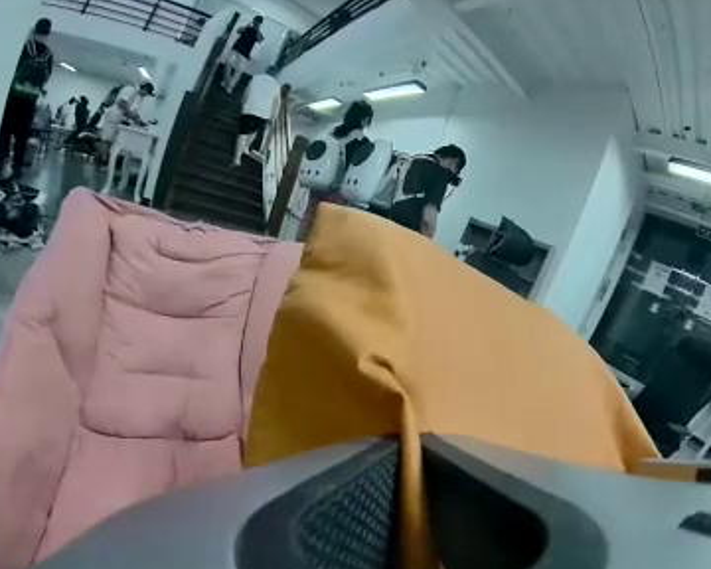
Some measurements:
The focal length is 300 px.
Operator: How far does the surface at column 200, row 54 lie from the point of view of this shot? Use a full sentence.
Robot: From where the picture was taken, the surface at column 200, row 54 is about 299 centimetres away.
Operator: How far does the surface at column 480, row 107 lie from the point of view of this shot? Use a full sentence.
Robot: From where the picture was taken, the surface at column 480, row 107 is about 274 centimetres away.
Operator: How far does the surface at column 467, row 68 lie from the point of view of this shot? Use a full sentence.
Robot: From where the picture was taken, the surface at column 467, row 68 is about 258 centimetres away.
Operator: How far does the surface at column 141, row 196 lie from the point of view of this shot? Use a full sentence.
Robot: From where the picture was taken, the surface at column 141, row 196 is about 275 centimetres away.
